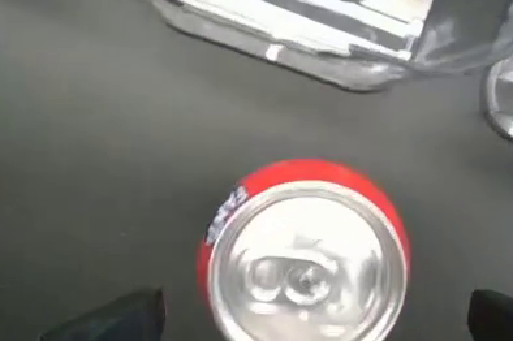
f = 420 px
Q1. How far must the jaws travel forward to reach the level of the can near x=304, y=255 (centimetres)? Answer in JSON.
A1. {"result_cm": 1.1}

